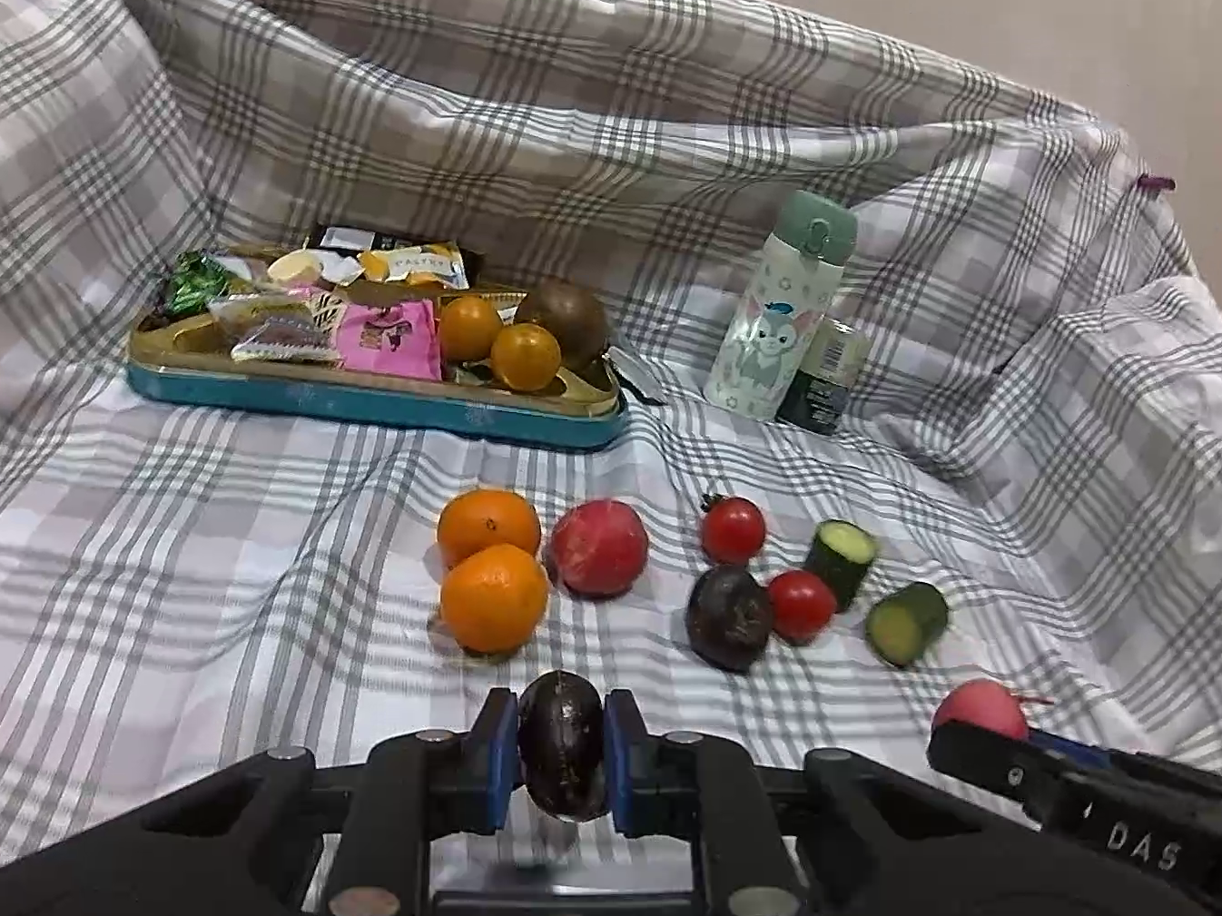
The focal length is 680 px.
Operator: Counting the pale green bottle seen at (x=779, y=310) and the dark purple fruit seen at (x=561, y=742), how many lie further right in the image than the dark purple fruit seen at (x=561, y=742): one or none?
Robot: one
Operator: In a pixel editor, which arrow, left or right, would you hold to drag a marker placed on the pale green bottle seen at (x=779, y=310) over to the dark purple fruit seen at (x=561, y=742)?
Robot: left
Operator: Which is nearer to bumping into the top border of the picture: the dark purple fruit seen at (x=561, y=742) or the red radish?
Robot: the red radish
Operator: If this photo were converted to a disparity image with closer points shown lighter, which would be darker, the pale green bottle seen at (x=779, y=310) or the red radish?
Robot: the pale green bottle
